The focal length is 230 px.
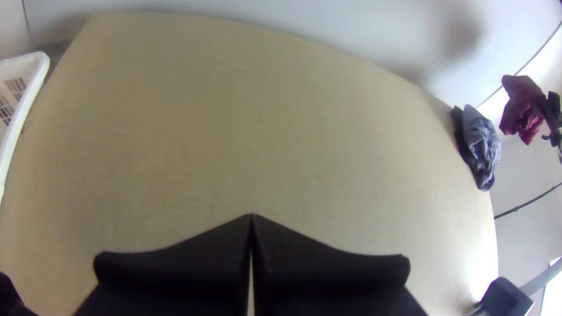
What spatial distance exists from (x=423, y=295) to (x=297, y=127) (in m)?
0.369

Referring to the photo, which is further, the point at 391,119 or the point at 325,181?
the point at 391,119

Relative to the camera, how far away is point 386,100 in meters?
0.470

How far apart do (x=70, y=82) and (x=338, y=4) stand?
0.584 m

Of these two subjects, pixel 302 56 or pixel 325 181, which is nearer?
pixel 325 181

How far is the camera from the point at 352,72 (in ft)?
1.519

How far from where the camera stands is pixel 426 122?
1.703 ft

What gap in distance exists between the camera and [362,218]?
0.310 m

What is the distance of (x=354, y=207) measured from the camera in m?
0.312

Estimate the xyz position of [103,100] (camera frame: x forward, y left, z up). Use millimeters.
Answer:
(235, 233, 78)

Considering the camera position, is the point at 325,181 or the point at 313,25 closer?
the point at 325,181

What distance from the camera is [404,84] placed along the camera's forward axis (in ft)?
1.818

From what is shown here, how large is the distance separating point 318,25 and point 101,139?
553 millimetres

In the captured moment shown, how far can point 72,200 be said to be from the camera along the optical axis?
175 millimetres

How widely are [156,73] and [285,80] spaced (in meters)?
0.204

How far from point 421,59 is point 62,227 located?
954 mm

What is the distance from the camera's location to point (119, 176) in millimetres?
210

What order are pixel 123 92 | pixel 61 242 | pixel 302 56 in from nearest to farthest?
1. pixel 61 242
2. pixel 123 92
3. pixel 302 56

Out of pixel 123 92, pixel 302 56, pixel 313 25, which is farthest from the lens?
pixel 313 25

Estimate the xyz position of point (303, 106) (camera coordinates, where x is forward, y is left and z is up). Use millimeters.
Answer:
(355, -36, 80)

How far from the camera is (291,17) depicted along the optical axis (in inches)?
19.85

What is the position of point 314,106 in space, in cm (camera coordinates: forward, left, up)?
(36.6, -5.5, 8.3)

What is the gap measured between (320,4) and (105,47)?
18.88 inches
